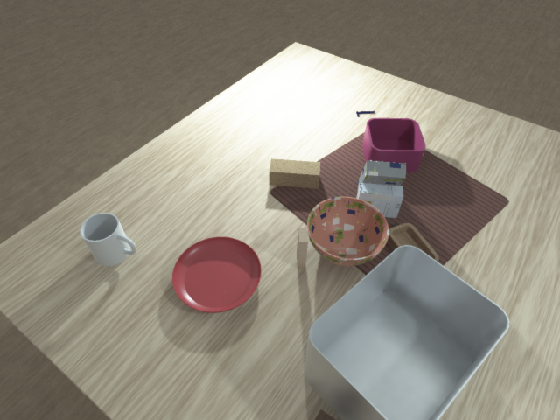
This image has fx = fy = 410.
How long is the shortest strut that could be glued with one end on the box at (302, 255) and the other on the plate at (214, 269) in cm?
~8.0 centimetres.

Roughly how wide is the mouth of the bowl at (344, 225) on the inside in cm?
~17.1 centimetres.

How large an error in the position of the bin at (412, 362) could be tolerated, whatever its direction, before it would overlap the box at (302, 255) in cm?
~15.1 centimetres.

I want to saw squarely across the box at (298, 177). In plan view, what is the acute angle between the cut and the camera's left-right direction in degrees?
~84°.

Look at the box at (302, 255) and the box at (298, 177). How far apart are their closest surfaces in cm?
~21.3 centimetres.

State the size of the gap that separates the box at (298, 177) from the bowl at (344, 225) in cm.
~10.9 centimetres.

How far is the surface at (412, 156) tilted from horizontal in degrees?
~89°.

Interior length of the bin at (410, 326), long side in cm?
~26.9 centimetres.

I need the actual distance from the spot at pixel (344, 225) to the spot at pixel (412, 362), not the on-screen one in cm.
~33.8 centimetres.

